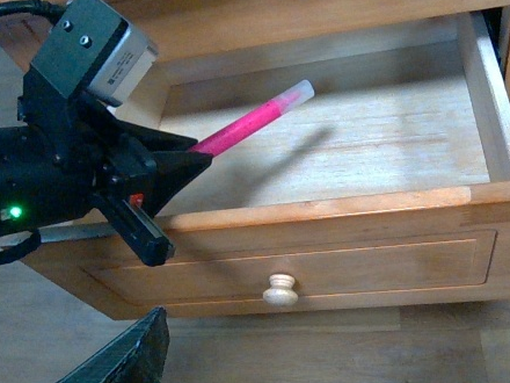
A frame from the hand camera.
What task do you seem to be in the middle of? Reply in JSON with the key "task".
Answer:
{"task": "putting a pink marker into a drawer or taking it out"}
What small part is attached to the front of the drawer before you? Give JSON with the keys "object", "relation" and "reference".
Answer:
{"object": "round knob", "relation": "on", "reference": "drawer front"}
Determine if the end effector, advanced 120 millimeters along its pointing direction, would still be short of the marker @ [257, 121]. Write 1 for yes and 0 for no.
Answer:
1
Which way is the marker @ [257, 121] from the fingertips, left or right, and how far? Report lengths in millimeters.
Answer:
50 millimeters to the left
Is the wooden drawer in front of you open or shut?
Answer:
The drawer is open.
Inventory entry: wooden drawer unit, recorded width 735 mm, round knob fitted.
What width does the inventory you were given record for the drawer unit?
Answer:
735 mm
